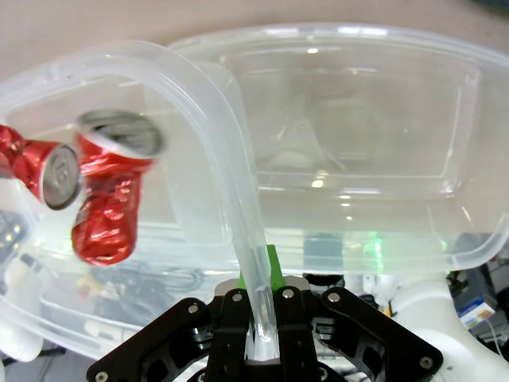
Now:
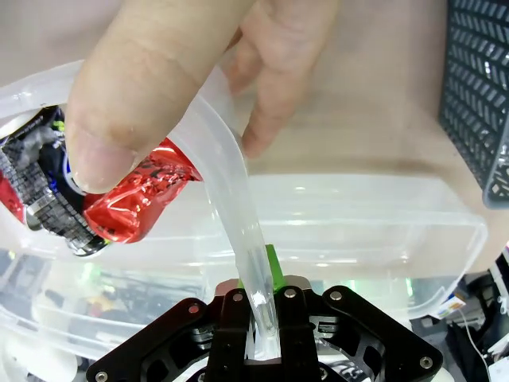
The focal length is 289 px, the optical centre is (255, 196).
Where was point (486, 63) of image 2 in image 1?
out of view
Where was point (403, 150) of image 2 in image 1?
[426, 18]
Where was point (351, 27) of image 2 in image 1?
out of view
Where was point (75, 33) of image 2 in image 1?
out of view
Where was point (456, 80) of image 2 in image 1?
out of view
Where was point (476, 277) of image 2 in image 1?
[503, 287]
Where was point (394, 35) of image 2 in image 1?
out of view
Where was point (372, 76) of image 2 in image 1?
out of view
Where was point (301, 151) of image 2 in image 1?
[301, 13]
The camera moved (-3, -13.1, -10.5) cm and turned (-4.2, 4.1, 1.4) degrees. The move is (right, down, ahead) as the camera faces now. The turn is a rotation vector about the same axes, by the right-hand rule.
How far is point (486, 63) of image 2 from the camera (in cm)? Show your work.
In image 1: out of view, so can't triangulate
Estimated depth ≈ 15.8 cm
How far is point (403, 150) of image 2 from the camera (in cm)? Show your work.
In image 1: (426, 18)
Lens distortion: too large to triangulate
Estimated depth ≈ 30.1 cm
